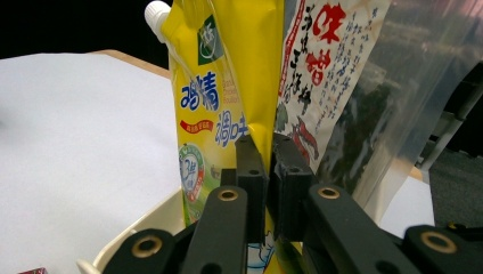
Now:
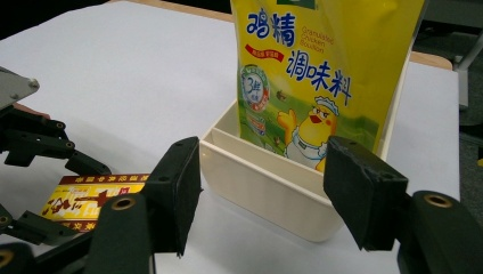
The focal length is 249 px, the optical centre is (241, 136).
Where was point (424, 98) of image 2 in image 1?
[398, 210]
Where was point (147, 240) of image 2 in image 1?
on the gripper
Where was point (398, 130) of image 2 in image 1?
hidden
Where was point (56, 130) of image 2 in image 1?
moved
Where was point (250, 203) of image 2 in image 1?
out of view
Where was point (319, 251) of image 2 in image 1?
out of view
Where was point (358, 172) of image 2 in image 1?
on the gripper
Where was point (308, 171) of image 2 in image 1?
out of view
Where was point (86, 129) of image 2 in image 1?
out of view
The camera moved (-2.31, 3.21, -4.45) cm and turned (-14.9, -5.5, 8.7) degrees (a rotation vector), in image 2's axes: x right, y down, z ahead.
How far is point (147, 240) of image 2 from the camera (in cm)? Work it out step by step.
In image 1: it moves with the camera, so can't triangulate
Estimated depth ≈ 5.4 cm
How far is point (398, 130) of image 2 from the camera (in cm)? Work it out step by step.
In image 1: hidden, so can't triangulate
Estimated depth ≈ 29.8 cm
